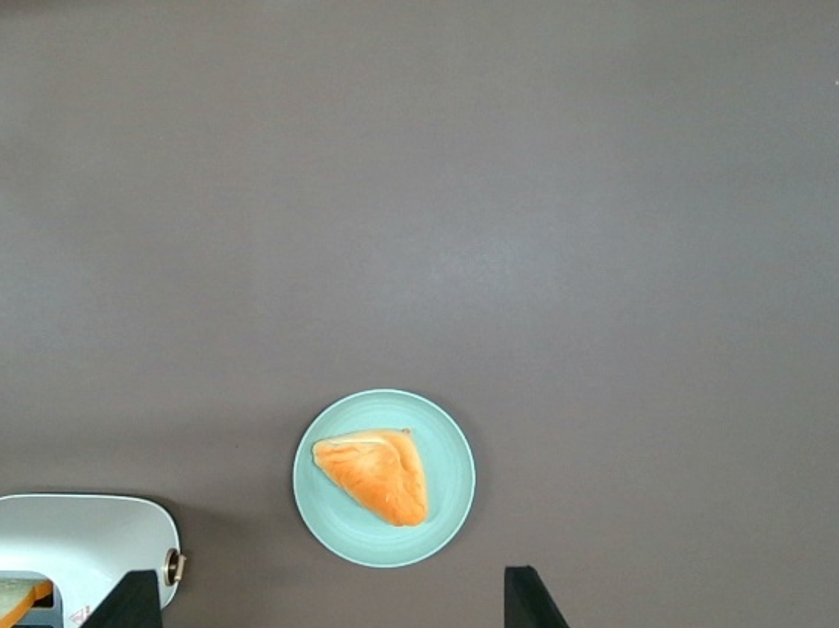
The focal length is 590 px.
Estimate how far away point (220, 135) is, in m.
0.647
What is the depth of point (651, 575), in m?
0.672
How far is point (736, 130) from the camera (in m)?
0.643
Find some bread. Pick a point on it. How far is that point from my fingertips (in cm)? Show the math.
Where the fingertips would meet: pixel (338, 565), depth ~ 15.5 cm
Bread: pixel (376, 465), depth ~ 62.7 cm
Ahead = object depth - fingertip depth = 62.7 - 15.5 = 47.2 cm
Right of the fingertips ~ 1.1 cm
Down from the fingertips ~ 5.5 cm
Total distance = sqrt(ahead**2 + right**2 + down**2) = sqrt(47.2**2 + 1.1**2 + 5.5**2) = 47.5 cm
